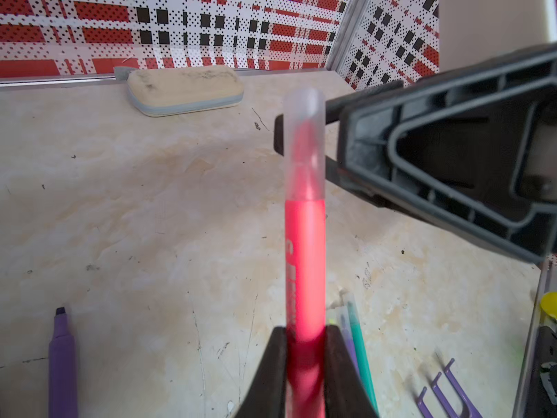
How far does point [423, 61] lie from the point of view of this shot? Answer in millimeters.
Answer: Roughly 544 mm from the viewpoint.
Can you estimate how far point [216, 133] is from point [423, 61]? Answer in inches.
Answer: Close to 21.0 in.
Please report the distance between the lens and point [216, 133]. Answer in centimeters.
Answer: Point [216, 133] sits about 41.0 cm away.
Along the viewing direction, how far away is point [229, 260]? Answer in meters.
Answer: Roughly 0.296 m from the viewpoint.
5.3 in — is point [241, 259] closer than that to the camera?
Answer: No
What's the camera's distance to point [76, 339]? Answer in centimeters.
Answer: 22.5 cm, roughly.
